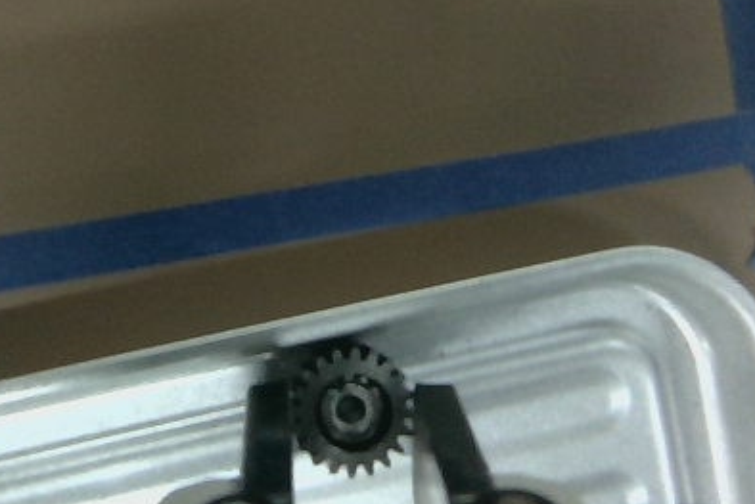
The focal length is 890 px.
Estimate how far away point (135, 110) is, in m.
0.162
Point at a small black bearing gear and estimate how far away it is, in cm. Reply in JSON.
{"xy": [351, 395], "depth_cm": 15.2}
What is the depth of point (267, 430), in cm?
14.0
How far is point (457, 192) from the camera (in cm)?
16.8
